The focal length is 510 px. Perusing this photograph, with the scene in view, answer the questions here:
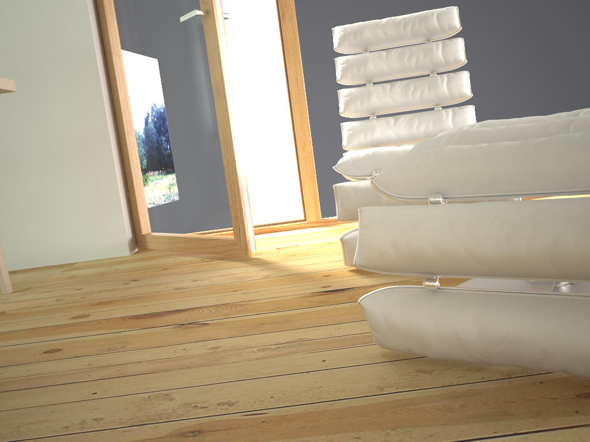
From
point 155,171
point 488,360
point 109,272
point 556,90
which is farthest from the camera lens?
point 556,90

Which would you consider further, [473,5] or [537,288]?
[473,5]

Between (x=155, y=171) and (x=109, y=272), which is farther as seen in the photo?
(x=155, y=171)

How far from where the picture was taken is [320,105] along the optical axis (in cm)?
271

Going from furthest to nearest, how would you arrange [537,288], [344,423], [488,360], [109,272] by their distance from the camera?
[109,272]
[537,288]
[488,360]
[344,423]

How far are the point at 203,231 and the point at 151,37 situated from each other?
36.3 inches

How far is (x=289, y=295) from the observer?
1.53m

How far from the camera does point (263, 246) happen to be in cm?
239

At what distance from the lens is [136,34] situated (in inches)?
95.7

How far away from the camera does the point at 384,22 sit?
7.52 feet

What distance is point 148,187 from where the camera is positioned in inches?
102

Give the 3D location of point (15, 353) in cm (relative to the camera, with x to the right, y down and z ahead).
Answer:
(-73, 39, 133)

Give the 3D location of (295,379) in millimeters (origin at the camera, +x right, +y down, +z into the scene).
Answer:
(2, 329, 966)

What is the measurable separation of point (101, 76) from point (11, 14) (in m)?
0.51

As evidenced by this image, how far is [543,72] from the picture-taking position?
270cm

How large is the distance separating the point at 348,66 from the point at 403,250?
155 cm

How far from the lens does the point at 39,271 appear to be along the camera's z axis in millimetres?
2516

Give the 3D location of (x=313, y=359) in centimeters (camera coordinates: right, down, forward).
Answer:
(4, 32, 104)

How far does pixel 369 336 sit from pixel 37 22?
2.32 m

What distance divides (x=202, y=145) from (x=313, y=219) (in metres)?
0.81

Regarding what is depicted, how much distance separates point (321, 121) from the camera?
272cm

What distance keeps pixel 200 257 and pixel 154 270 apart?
0.23m

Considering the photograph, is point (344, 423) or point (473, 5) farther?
point (473, 5)
